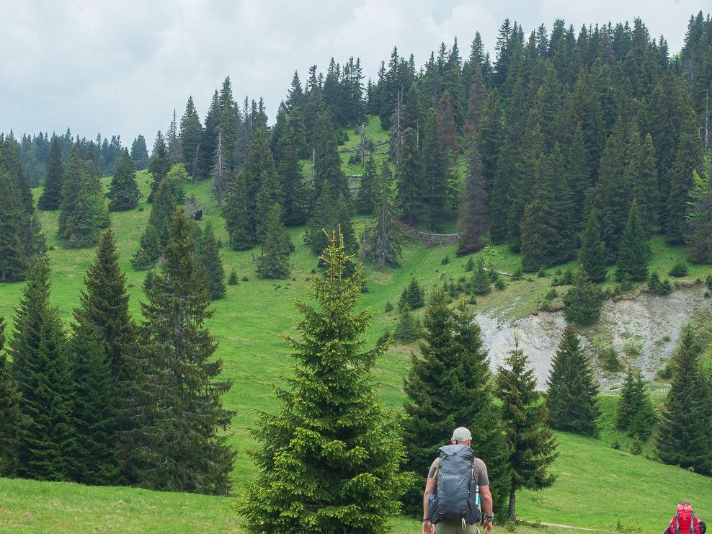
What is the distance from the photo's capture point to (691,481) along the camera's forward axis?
7431 cm

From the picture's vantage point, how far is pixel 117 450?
5050cm

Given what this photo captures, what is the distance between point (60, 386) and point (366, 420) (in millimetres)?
34237

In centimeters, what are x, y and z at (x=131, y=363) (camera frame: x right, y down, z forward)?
(-1498, 646, 5224)

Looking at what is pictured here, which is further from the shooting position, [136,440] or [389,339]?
[136,440]

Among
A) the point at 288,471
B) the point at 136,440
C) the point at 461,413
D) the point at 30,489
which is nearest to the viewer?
the point at 288,471

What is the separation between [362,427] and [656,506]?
163 feet

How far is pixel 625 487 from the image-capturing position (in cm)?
6661

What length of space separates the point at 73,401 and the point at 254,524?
32.4 meters

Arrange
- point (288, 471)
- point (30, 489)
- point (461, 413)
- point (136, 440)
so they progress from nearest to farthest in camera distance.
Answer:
1. point (288, 471)
2. point (30, 489)
3. point (461, 413)
4. point (136, 440)

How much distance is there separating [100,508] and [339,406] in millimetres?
17607

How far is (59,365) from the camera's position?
49.7 meters

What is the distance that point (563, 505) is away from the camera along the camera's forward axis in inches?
2314

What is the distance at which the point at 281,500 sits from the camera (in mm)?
20292

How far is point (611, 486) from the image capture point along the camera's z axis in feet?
218

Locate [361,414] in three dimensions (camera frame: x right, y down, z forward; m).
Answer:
(0.12, 3.89, 20.91)

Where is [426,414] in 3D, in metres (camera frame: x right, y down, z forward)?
(3.71, 7.97, 42.80)

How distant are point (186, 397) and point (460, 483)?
1510 inches

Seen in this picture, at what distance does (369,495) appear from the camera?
67.3 feet

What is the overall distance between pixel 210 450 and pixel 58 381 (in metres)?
10.7

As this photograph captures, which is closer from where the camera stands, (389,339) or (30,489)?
(389,339)

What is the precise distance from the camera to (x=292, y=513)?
19.9 metres

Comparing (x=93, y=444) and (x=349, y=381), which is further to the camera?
(x=93, y=444)
